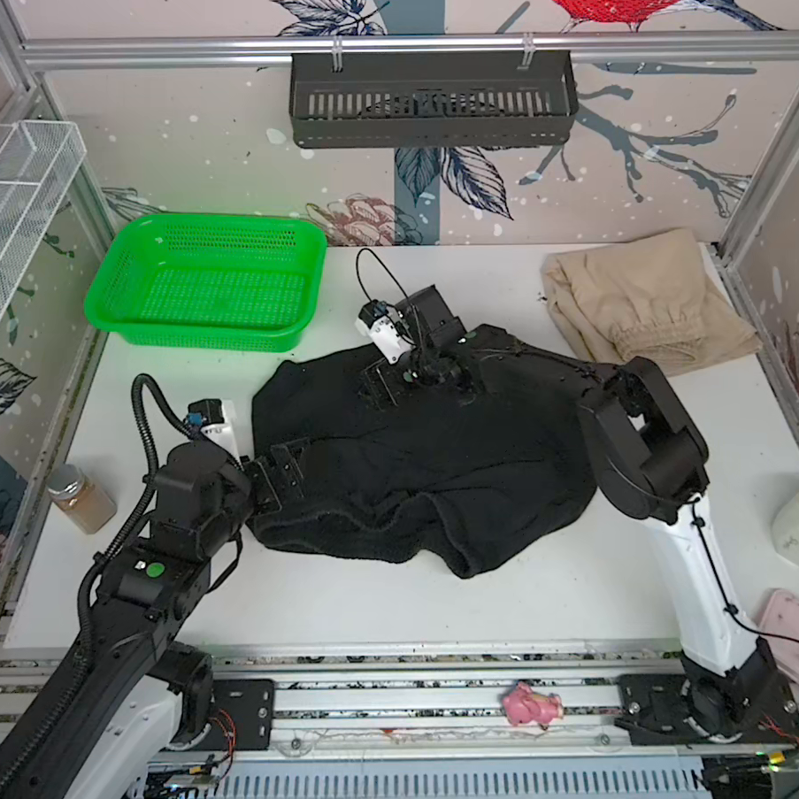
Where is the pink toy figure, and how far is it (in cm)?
(523, 706), 72.4 cm
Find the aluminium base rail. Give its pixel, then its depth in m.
(516, 726), 0.738 m
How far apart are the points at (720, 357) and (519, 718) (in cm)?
64.6
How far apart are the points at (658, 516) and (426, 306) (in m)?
0.366
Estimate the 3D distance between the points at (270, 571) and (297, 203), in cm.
63.8
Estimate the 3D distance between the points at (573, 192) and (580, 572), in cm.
65.8
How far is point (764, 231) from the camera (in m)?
1.192
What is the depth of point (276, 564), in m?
0.865
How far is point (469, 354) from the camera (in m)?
0.752
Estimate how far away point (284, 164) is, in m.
1.127
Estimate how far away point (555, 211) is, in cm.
121.3
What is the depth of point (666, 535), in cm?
60.0
